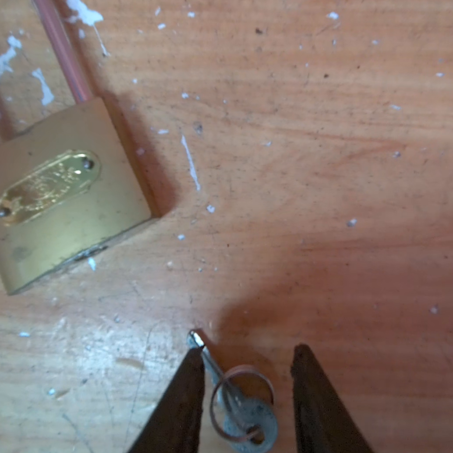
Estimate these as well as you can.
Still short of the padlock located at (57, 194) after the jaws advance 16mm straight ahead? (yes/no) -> yes
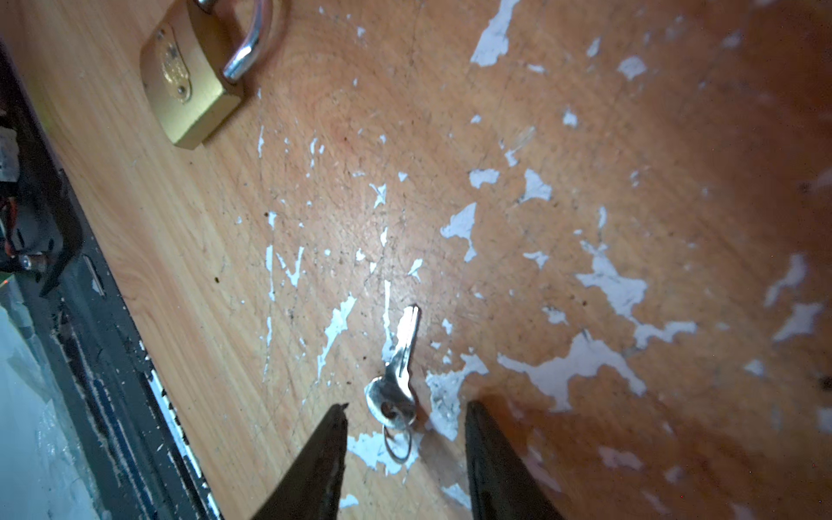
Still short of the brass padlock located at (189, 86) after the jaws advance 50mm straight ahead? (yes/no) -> yes
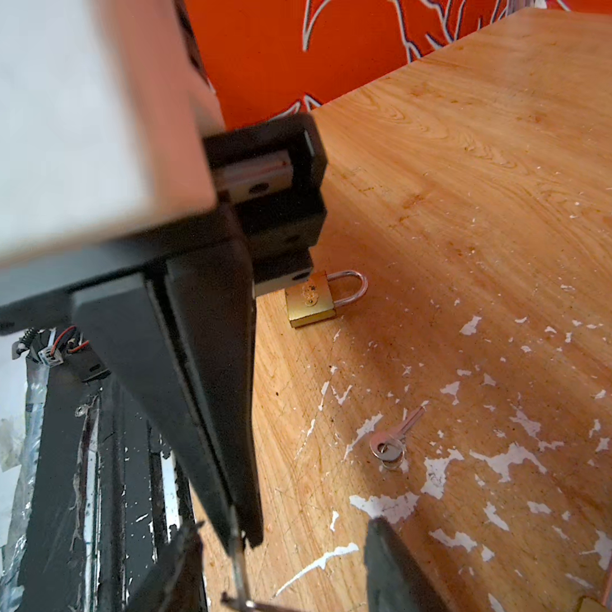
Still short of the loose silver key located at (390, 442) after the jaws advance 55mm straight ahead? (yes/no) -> yes
